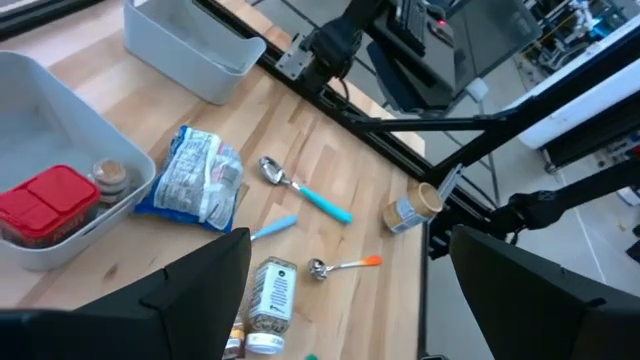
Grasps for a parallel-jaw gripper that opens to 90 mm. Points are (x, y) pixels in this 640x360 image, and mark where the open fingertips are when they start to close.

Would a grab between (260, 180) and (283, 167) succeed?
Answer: Yes

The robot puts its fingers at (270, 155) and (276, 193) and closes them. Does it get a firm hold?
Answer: Yes

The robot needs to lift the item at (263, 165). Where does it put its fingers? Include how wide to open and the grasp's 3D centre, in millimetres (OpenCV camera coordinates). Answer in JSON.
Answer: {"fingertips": [[256, 183], [282, 159]], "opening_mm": 78, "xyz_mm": [-88, -20, 540]}

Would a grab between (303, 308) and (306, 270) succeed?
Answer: No

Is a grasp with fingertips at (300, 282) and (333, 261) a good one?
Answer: Yes

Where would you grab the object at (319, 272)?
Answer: [[307, 253], [326, 286]]

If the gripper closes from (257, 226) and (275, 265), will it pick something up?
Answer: No

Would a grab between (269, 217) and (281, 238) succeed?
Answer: Yes

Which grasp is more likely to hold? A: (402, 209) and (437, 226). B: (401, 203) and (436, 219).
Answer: B

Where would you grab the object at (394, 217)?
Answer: [[406, 186], [431, 223]]

